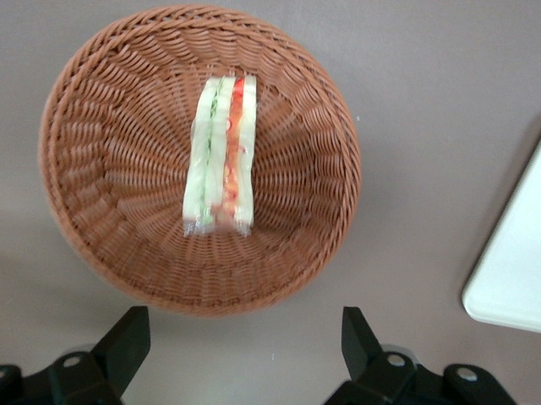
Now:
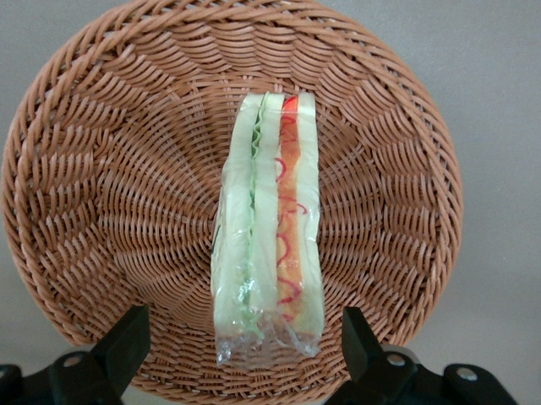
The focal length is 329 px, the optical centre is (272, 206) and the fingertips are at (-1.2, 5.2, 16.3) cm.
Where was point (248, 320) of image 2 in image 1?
[203, 209]
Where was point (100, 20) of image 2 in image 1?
[107, 29]
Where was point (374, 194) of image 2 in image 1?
[306, 149]
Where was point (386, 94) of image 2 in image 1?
[300, 74]
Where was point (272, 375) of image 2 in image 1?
[238, 288]
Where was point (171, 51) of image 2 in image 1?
[155, 48]
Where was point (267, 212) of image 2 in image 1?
[219, 150]
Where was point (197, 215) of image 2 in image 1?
[177, 168]
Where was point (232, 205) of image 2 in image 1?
[194, 146]
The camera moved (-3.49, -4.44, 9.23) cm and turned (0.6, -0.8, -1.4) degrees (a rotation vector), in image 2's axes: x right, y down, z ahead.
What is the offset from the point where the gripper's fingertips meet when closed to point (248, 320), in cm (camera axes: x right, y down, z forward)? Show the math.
In image 1: (203, 209)
Lens distortion: small
With the camera's turn undone = (203, 209) rotated by (-0.6, 0.8, 1.4) degrees = (208, 211)
Disparity in y = 211 - 320 = -109 px
Pixels from centre = 211 - 206 = 5 px
Depth = (focal length * move down - pixels from centre * move ahead) / disparity = (329 * (-4.44) - 5 * 9.23) / (-109) = (-1460.76 - 46.15) / (-109) = -1506.91 / (-109) = 13.8 cm
Right of the camera = (x - centre x) * depth / focal length = (248 - 272) * 13.8 / 329 = -1.0 cm
Down from the camera = (y - centre y) * depth / focal length = (320 - 206) * 13.8 / 329 = 4.8 cm
From the fingertips = (right, down, depth) - fingertips = (-1.0, 4.8, 13.8) - (-1.2, 5.2, 16.3) = (0.2, -0.4, -2.5) cm
Would closing now pinch that exact spot? yes
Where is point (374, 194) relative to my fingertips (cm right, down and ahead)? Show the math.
In image 1: (306, 149)
Lens distortion: small
With the camera's turn undone = (306, 149) rotated by (-0.6, 0.8, 1.4) degrees = (312, 153)
Disparity in x = 312 - 374 = -62 px
Pixels from centre = 312 - 272 = 40 px
Depth = (focal length * move right - pixels from centre * move ahead) / disparity = (329 * (-3.49) - 40 * 9.23) / (-62) = (-1148.21 - 369.2) / (-62) = -1517.41 / (-62) = 24.5 cm
Right of the camera = (x - centre x) * depth / focal length = (374 - 272) * 24.5 / 329 = 7.6 cm
Down from the camera = (y - centre y) * depth / focal length = (194 - 206) * 24.5 / 329 = -0.9 cm
From the fingertips = (right, down, depth) - fingertips = (7.6, -0.9, 24.5) - (-1.2, 5.2, 16.3) = (8.8, -6.1, 8.2) cm
Would closing now pinch that exact spot? no
